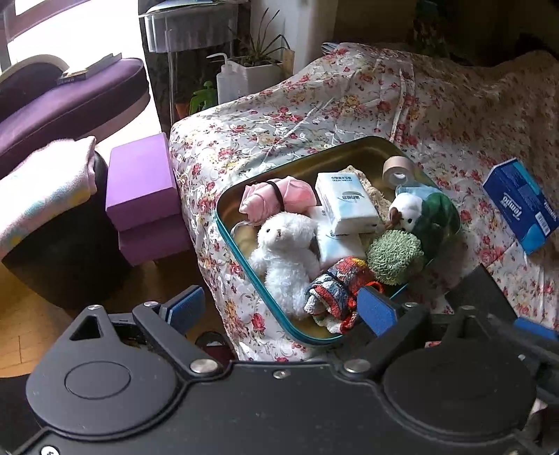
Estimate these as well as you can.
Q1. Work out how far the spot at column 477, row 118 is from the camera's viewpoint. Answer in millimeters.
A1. 460 millimeters.

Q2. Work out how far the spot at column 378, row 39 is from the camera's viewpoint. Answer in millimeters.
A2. 566 millimeters.

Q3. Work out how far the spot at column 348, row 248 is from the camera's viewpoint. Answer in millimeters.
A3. 266 millimeters.

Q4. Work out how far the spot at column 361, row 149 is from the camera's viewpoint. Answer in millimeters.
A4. 391 millimeters.

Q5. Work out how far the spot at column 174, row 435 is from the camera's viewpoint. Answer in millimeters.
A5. 36 millimeters.

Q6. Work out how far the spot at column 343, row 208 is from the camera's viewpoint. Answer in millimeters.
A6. 260 millimeters.

